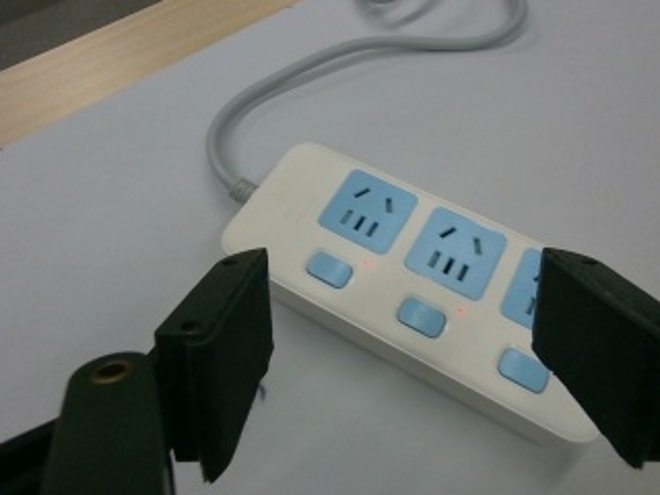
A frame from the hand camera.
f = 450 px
Give the depth of the strip at (415, 279) relative to the camera.
Answer:
17.9 cm
Give the depth of the spot at (652, 351) relative to the camera.
Answer:
6.6 cm
Give the depth of the spot at (192, 116) relative to the camera.
Answer:
27.2 cm
Give the depth of the spot at (67, 300) relative to the camera.
Answer:
22.0 cm
Give the depth of the spot at (225, 77) relative to the camera.
Answer:
28.6 cm
Give the depth of the spot at (471, 116) relative to the camera.
Answer:
25.8 cm
Would the spot at (465, 295) be more than 22 cm from the camera in this shot?
Answer:
no
